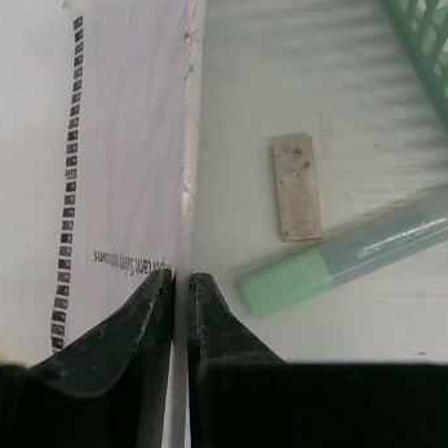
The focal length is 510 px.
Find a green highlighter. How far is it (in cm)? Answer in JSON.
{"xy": [406, 231], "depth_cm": 24.7}
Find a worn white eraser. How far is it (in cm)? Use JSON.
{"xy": [296, 182], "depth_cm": 26.5}
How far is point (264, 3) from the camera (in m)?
0.285
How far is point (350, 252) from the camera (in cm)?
25.1
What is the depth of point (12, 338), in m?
0.321
